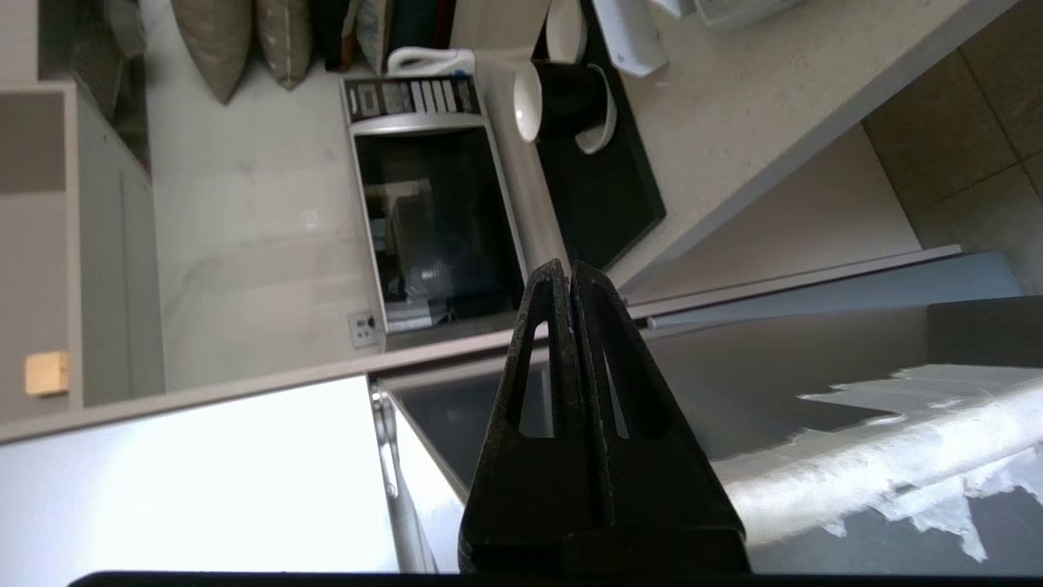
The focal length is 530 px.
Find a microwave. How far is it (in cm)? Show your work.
Pixel: (451, 271)
Opposite edges: (365, 214), (506, 189)
Apparent span = √((506 - 365)² + (214 - 189)²) = 143 px
Actual span ≈ 26.7 cm
Distance from the camera = focal length × actual span / apparent span = 530 × 26.7 / 143 = 99.0 cm
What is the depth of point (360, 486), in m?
0.588
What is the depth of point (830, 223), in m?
1.075
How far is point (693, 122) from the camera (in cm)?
51.2
